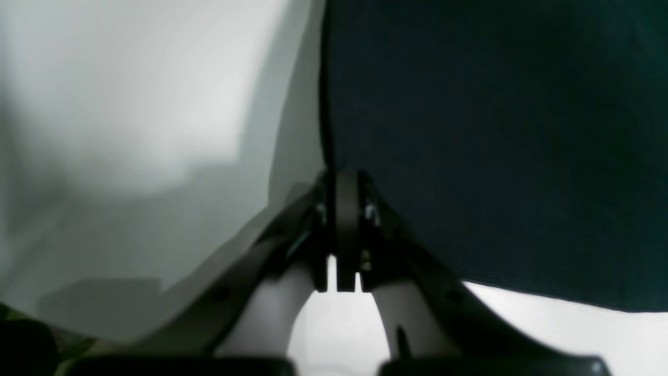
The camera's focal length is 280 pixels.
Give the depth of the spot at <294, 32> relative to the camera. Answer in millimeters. 156 millimeters
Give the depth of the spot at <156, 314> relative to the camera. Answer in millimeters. 130 millimeters
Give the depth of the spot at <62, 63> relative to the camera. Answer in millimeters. 138 millimeters
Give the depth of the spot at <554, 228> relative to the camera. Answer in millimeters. 152 millimeters
